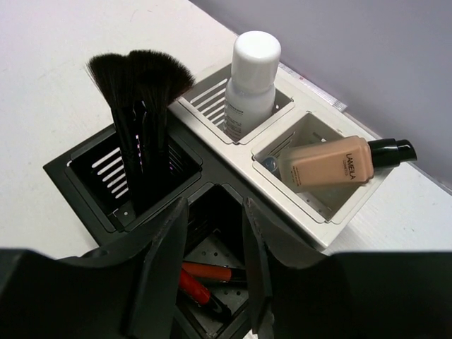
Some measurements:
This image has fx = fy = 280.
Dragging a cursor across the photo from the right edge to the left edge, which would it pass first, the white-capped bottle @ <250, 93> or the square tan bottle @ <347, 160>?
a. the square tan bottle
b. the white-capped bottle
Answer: a.
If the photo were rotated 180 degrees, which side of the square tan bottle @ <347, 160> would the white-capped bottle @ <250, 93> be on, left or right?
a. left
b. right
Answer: b.
